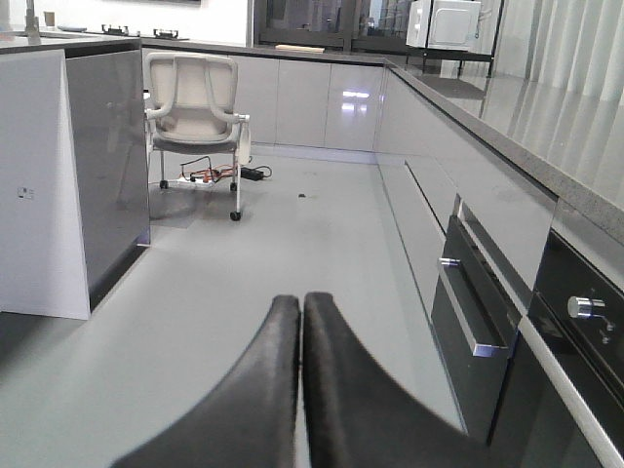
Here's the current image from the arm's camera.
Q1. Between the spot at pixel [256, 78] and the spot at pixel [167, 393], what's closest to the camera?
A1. the spot at pixel [167, 393]

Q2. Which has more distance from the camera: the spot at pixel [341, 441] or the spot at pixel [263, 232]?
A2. the spot at pixel [263, 232]

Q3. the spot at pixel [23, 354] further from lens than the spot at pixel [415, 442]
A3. yes

